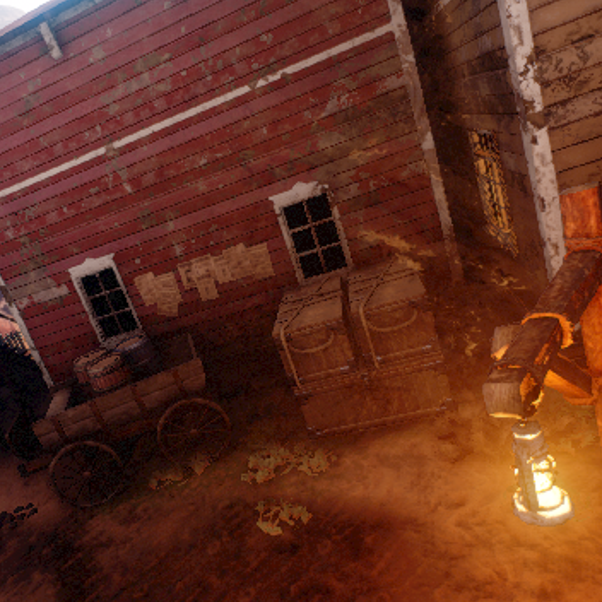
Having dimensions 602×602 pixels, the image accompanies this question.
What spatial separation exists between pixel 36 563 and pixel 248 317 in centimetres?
522

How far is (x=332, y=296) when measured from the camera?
8327 mm

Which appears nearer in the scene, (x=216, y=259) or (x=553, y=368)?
(x=553, y=368)

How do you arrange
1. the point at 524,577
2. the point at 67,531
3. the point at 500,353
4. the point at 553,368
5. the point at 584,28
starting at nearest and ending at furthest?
the point at 500,353
the point at 553,368
the point at 524,577
the point at 584,28
the point at 67,531

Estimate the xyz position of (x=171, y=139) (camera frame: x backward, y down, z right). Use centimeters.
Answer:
(-895, -263, -216)

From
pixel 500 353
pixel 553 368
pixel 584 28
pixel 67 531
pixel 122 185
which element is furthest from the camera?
pixel 122 185

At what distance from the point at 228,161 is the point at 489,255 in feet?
14.7

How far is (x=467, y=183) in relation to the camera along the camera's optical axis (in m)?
9.84

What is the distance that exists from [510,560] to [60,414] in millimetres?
5986

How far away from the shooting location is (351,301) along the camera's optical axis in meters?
7.91

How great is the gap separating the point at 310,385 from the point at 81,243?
5.01 m

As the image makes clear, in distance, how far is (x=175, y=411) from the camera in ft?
26.9

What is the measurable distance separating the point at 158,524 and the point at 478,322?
6338 millimetres

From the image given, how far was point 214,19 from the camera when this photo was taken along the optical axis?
8.40 metres

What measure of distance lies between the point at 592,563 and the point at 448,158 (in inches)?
300

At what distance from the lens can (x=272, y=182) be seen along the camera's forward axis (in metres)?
9.09

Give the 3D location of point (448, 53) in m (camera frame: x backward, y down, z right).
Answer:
(-8.66, -3.50, 2.01)

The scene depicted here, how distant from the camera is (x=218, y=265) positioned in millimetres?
9537

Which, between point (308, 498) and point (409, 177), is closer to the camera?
point (308, 498)

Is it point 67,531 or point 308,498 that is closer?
point 308,498

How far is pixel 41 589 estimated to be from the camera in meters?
6.42

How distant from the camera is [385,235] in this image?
30.5 ft

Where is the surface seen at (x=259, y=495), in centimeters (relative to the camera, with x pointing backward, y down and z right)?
(-719, 262, -59)
